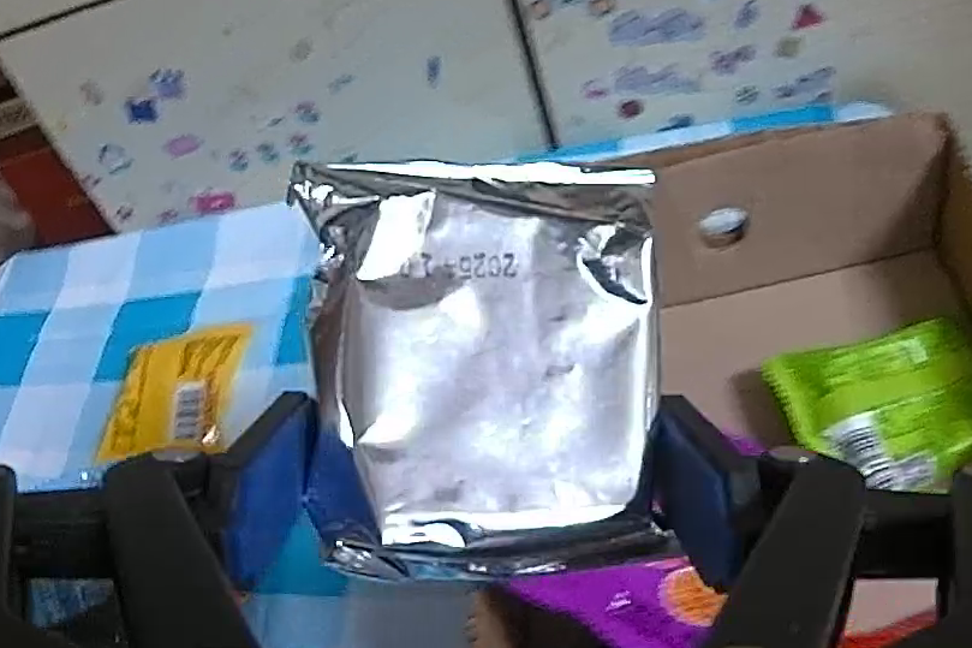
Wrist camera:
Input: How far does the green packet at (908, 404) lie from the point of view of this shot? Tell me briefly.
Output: Somewhere near 10.9 inches.
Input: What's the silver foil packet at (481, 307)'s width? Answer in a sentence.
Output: I'd say 2.0 inches.
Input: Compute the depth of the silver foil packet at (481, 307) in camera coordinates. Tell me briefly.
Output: Approximately 5.2 inches.
